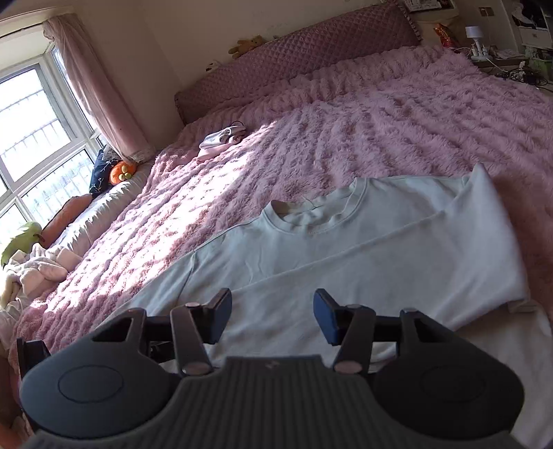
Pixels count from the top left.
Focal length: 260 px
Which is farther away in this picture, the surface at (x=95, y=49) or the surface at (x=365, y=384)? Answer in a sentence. Between the surface at (x=95, y=49) and the surface at (x=365, y=384), the more distant from the lens is the surface at (x=95, y=49).
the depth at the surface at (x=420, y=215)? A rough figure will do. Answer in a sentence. In this image, the depth of the surface at (x=420, y=215) is roughly 306 millimeters.
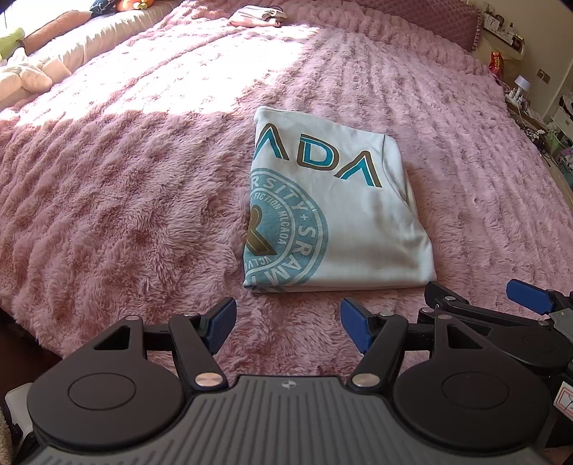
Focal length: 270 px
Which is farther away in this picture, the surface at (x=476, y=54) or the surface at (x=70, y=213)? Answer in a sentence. Between the surface at (x=476, y=54) and the surface at (x=70, y=213), the more distant from the lens is the surface at (x=476, y=54).
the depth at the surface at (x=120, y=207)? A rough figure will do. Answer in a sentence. In this image, the depth of the surface at (x=120, y=207) is roughly 332 millimeters.
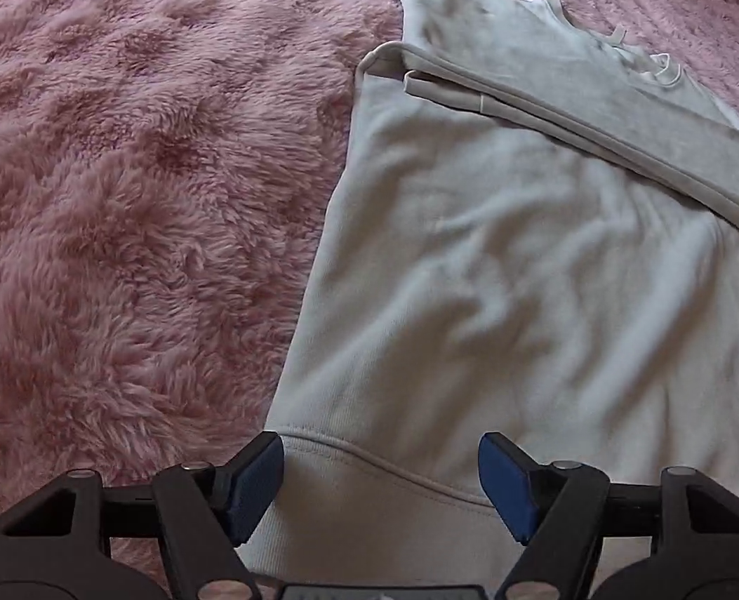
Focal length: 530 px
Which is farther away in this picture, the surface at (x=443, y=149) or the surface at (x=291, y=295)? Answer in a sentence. Between the surface at (x=443, y=149) and the surface at (x=291, y=295), the more distant from the lens is the surface at (x=443, y=149).
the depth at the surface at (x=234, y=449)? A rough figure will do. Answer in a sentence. In this image, the depth of the surface at (x=234, y=449) is roughly 181 millimeters.
